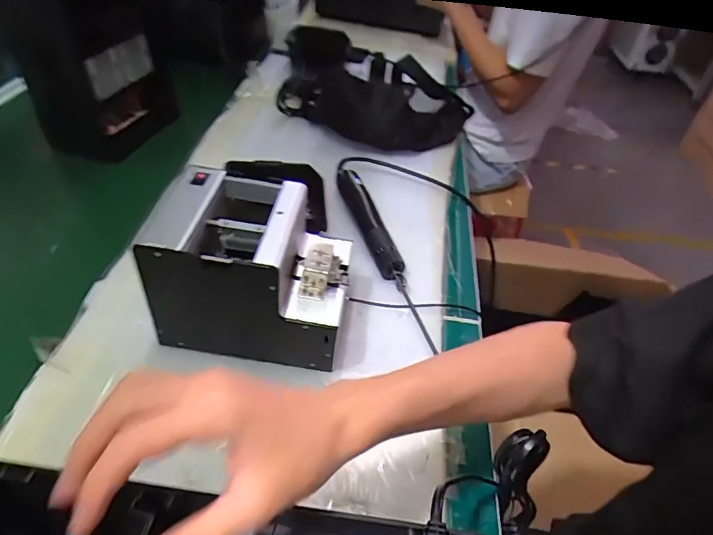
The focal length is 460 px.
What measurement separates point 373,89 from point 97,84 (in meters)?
0.419

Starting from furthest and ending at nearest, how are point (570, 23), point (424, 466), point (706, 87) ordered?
1. point (706, 87)
2. point (570, 23)
3. point (424, 466)

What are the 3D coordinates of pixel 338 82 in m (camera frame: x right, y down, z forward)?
(-0.032, -0.326, 0.814)

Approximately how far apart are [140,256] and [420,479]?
12.14 inches

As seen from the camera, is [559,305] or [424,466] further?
[559,305]

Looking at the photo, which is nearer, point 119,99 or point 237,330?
point 237,330

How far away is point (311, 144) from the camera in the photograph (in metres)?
0.862

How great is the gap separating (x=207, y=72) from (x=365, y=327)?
72.4cm

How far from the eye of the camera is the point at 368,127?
0.801 metres

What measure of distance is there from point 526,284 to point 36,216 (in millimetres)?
1033

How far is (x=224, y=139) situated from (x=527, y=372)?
681 mm

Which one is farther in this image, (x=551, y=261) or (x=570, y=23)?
(x=551, y=261)

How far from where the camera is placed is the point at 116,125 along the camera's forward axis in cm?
76.5

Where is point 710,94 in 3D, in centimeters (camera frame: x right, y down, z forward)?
(168.9, -82.5, 220.7)

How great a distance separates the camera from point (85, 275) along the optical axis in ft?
2.935

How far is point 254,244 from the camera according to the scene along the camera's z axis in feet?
1.476

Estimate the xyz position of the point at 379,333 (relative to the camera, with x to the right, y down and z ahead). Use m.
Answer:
(0.025, 0.074, 0.516)

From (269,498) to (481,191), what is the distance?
1211 mm

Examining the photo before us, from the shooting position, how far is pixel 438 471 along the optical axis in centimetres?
41.6

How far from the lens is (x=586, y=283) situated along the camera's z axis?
3.721 ft

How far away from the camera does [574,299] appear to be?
116.2 cm

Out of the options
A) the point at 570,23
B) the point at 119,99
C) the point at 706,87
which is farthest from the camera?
the point at 706,87

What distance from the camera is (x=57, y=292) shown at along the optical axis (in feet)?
2.904
